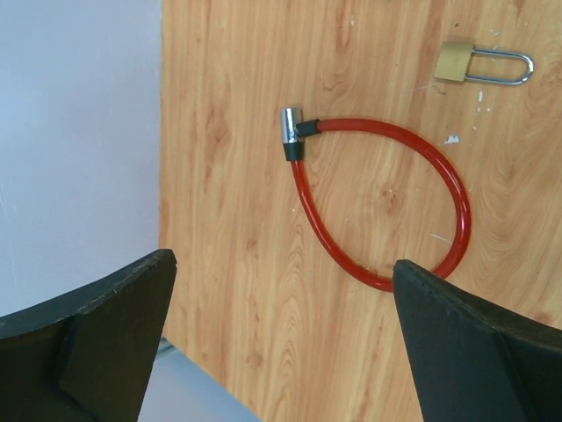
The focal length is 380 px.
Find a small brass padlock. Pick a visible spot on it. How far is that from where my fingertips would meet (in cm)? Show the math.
Where the fingertips would meet: at (282, 262), depth ≈ 14.9 cm
Small brass padlock: at (457, 52), depth ≈ 31.5 cm
Ahead = object depth − fingertip depth = 31.5 − 14.9 = 16.6 cm
Right of the fingertips ≈ 14.6 cm
Down from the fingertips ≈ -15.5 cm
Total distance = √(ahead² + right² + down²) = √(16.6² + 14.6² + (-15.5)²) = 27.0 cm
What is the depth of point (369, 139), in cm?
39.6
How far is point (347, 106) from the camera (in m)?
0.406
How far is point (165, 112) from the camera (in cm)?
62.6
